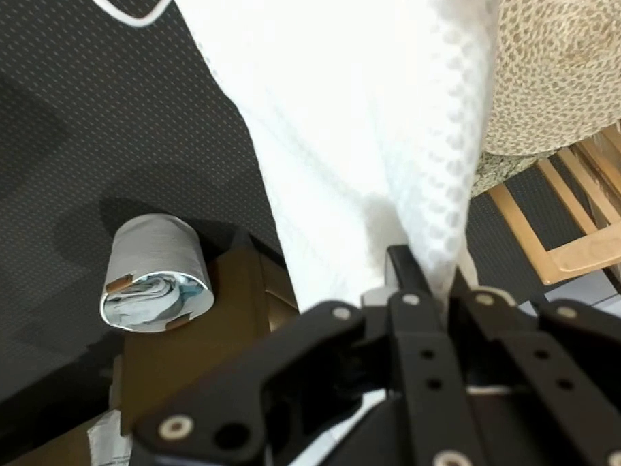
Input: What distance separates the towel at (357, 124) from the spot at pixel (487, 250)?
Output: About 247.1 centimetres
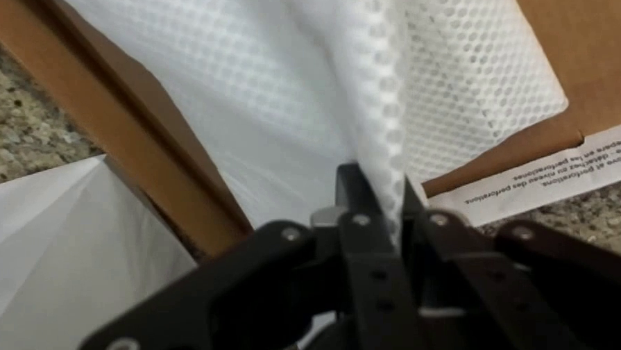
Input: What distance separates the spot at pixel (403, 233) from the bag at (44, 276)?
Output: About 22.0 centimetres
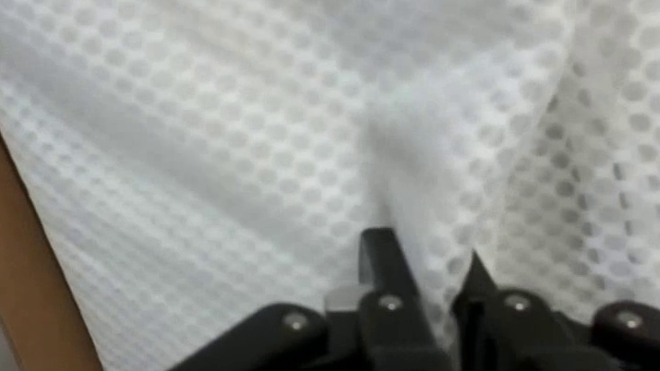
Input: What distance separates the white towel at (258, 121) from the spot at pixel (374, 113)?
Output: About 2.8 centimetres
